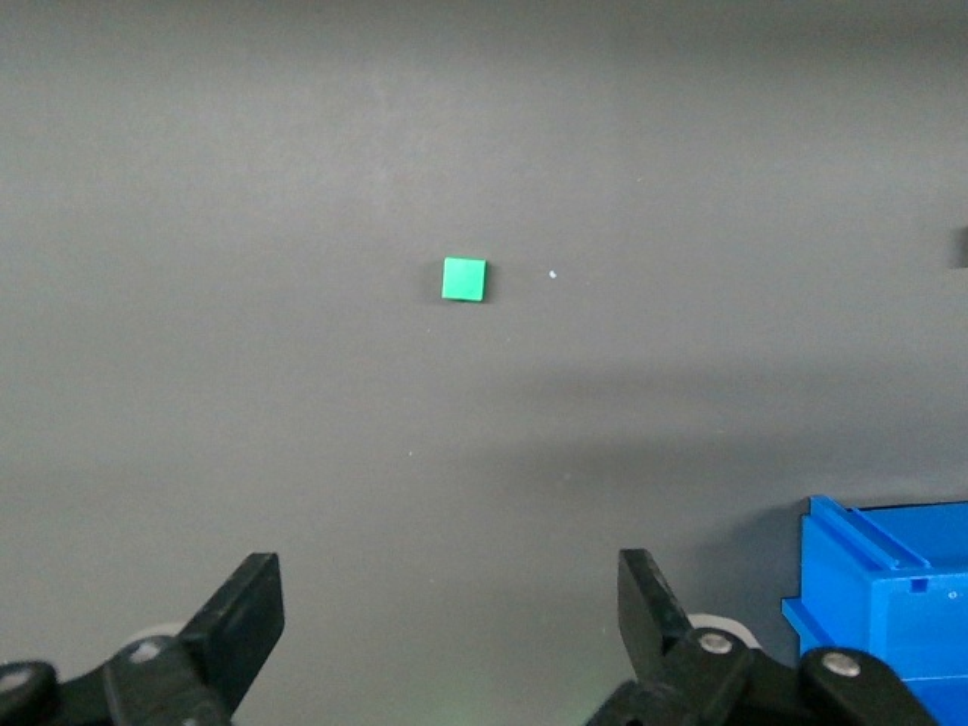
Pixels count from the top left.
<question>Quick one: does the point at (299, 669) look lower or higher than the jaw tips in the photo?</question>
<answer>lower</answer>
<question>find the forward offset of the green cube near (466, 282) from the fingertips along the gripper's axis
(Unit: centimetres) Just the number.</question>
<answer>36.7</answer>
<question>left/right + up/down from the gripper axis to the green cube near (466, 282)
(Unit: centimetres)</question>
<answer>left: 1.0; up: 10.8</answer>
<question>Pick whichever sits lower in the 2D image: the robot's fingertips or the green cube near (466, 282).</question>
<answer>the robot's fingertips</answer>
